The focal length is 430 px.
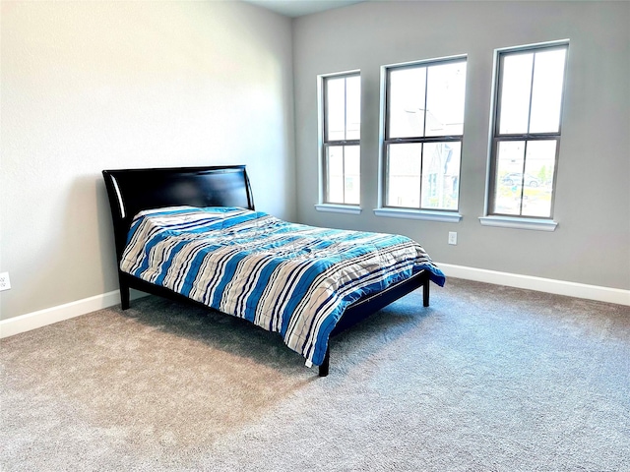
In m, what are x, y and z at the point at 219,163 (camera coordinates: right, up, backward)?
(-0.95, 0.71, -4.22)

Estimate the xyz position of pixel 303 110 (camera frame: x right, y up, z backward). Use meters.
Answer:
(-0.13, 1.44, -4.90)

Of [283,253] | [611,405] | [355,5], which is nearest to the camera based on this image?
[611,405]

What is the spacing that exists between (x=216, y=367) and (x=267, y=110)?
3052mm

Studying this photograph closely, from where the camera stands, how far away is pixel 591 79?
10.6 ft

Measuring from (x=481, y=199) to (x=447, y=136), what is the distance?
26.7 inches

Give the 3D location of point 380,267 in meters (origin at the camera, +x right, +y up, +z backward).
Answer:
(0.42, -0.20, -2.74)

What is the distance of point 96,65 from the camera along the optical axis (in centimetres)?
324

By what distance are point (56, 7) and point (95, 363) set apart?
7.99 feet

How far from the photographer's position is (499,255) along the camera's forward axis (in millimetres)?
3861

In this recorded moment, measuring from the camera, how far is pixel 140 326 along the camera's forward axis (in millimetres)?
3078

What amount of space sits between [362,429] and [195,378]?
0.98m

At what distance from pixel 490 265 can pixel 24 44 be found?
13.2 feet

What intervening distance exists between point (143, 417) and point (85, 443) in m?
0.25

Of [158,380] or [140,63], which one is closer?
[158,380]

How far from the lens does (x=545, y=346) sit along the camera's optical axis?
265 cm

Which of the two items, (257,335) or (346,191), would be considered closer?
(257,335)

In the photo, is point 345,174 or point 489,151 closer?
point 489,151

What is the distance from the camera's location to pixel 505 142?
373 cm

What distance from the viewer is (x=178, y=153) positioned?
12.6ft

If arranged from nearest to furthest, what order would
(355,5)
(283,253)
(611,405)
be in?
(611,405), (283,253), (355,5)

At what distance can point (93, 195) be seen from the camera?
3318mm

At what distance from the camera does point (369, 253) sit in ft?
9.11
